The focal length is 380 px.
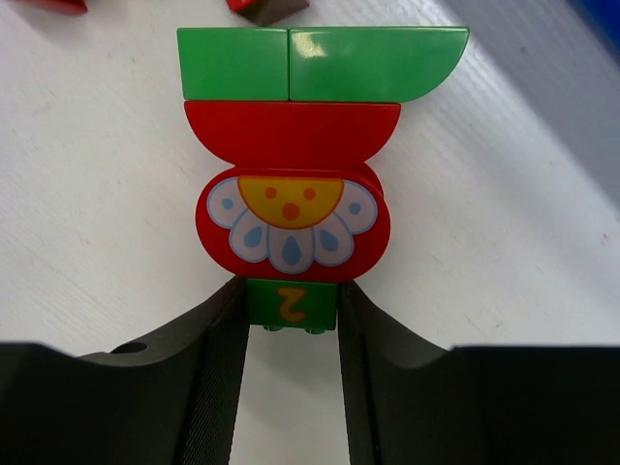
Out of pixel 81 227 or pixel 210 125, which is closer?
pixel 210 125

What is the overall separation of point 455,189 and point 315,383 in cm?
11.1

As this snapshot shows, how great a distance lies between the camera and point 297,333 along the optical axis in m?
0.175

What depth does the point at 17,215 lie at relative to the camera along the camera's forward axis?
0.175 m

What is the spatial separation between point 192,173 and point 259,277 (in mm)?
56

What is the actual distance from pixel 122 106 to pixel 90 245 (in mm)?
67

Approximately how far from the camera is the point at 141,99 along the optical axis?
0.147 m

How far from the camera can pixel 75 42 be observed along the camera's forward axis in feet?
0.469

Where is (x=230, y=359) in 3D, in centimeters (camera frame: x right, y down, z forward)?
(-2.2, 3.4, 10.6)

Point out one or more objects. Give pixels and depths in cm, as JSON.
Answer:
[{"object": "red half-oval", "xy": [291, 130], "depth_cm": 11.1}]

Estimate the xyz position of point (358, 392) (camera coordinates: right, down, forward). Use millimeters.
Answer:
(10, 33, 81)

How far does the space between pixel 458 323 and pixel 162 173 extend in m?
0.140

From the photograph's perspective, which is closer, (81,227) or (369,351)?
(369,351)

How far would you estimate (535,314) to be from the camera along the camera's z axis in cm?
15.4

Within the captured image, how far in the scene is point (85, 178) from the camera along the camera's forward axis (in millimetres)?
163

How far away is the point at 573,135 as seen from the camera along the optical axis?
12.9cm

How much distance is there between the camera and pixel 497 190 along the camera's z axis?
139 mm

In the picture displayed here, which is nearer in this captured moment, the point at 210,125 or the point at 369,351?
the point at 369,351
